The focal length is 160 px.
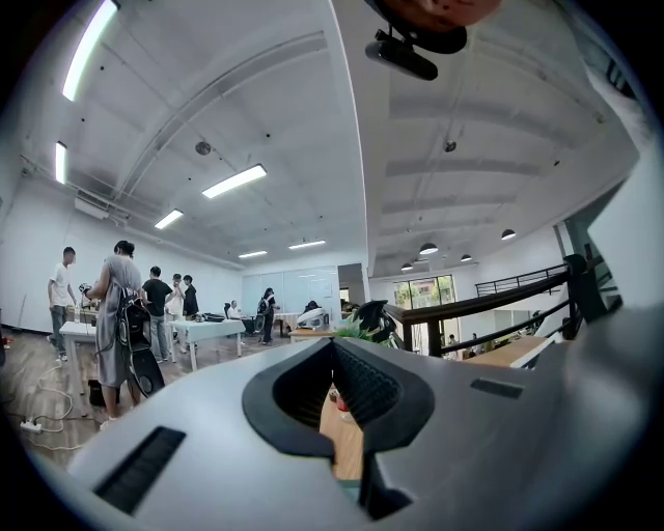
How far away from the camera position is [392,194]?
12.483 ft

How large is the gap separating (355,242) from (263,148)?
4327 mm

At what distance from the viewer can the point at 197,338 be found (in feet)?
6.237

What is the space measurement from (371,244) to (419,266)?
4757 millimetres

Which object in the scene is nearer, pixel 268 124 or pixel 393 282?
pixel 268 124

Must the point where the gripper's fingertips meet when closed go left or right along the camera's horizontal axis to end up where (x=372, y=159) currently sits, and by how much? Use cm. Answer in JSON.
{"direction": "right", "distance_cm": 32.8}

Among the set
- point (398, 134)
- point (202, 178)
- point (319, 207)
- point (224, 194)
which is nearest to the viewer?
point (398, 134)

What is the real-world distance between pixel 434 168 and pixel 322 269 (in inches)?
183.12

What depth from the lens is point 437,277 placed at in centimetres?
665.6

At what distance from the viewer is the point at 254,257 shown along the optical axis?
6344 mm

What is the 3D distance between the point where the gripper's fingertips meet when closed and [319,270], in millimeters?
5759

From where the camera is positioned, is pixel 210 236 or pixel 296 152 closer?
pixel 296 152

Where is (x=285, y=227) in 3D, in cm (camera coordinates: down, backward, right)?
(-125.2, -519.6, -158.3)

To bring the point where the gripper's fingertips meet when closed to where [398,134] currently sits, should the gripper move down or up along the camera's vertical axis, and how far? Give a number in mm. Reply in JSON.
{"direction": "up", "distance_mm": 2359}

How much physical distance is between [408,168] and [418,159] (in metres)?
0.312

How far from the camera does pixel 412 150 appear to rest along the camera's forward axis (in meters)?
2.515

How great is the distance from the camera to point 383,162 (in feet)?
3.798

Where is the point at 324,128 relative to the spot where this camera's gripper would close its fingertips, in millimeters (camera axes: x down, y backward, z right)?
(-2283, -1981, -134)

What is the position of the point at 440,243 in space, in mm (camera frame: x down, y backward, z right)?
(-922, -6112, 4803)

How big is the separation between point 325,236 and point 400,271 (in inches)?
149.18

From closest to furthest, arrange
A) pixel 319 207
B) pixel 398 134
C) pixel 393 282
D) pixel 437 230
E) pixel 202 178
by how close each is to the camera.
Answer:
pixel 398 134 < pixel 202 178 < pixel 319 207 < pixel 437 230 < pixel 393 282

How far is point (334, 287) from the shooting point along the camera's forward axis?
5658 millimetres

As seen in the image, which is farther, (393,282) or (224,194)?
(393,282)

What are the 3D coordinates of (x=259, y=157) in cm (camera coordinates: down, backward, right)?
(-200.8, -245.4, -134.8)

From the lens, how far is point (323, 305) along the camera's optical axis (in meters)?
5.572

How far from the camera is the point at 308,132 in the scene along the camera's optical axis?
2139 millimetres

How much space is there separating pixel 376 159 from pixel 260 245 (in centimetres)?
613.8
